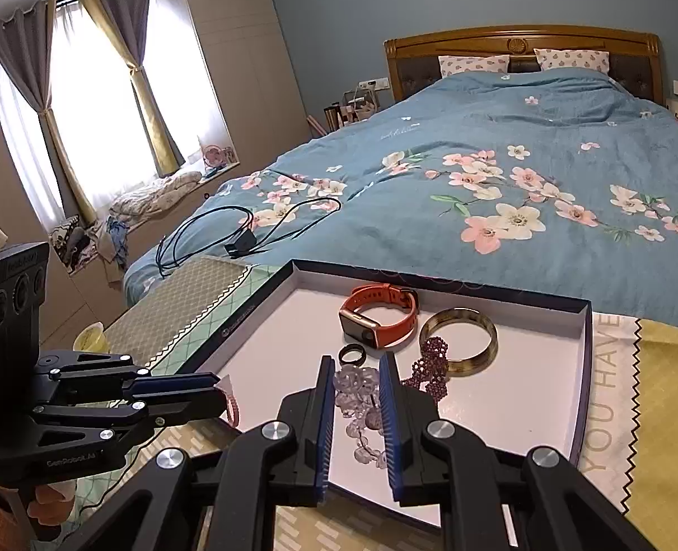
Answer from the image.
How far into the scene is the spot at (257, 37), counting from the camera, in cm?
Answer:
Somewhere near 223.7 cm.
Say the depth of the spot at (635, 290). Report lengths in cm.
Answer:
It's roughly 31.3 cm from the lens.
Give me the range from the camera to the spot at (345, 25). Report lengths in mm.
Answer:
About 2100 mm from the camera.
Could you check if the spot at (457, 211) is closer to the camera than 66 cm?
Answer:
Yes.
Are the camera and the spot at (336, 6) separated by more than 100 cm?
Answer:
Yes.
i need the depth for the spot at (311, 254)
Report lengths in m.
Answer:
It's about 0.570 m away.
